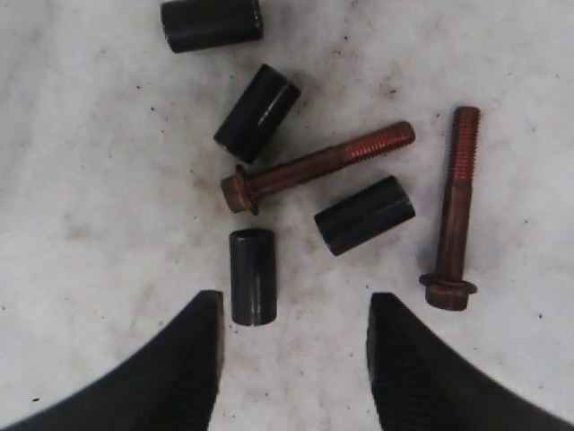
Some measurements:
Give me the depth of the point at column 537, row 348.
approx. 17.8 centimeters
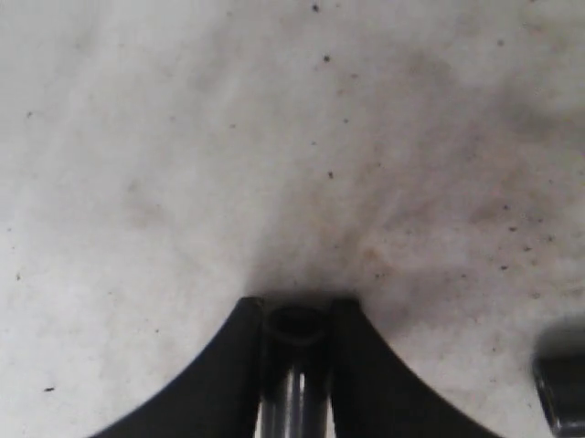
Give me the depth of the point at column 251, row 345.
approx. 9.0 centimeters
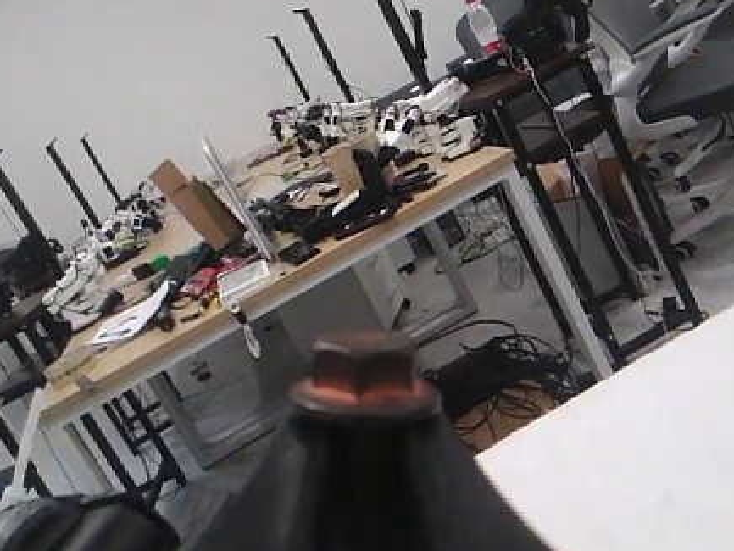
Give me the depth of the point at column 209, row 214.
approx. 224.1 centimeters
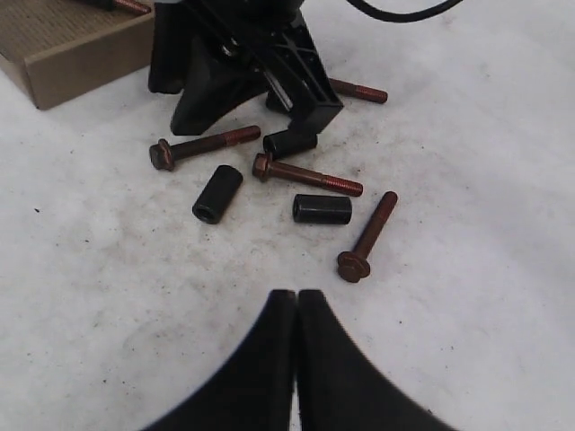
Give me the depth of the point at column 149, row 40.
approx. 30.1 centimeters
